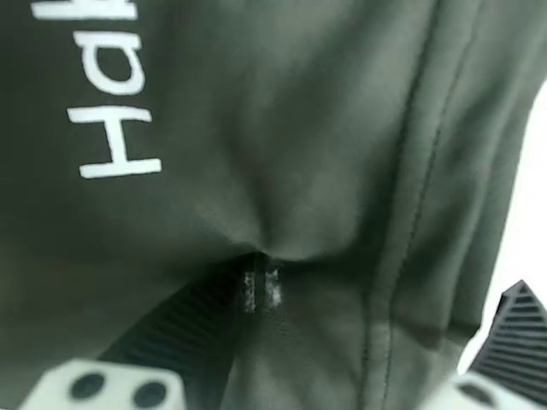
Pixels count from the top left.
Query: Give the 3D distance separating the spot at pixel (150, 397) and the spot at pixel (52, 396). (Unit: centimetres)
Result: The direct distance between the spot at pixel (150, 397) and the spot at pixel (52, 396) works out to 1.7 centimetres.
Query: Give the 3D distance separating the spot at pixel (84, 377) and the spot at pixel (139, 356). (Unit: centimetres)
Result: The direct distance between the spot at pixel (84, 377) and the spot at pixel (139, 356) works out to 1.2 centimetres.
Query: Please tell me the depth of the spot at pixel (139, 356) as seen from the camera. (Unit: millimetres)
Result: In camera coordinates, the spot at pixel (139, 356) has a depth of 82 millimetres.
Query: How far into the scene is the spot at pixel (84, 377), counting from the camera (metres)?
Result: In camera coordinates, the spot at pixel (84, 377) has a depth of 0.071 metres.
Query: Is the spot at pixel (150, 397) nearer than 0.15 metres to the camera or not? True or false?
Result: True
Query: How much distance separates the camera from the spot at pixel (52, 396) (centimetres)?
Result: The camera sees the spot at pixel (52, 396) at a depth of 6.7 centimetres.
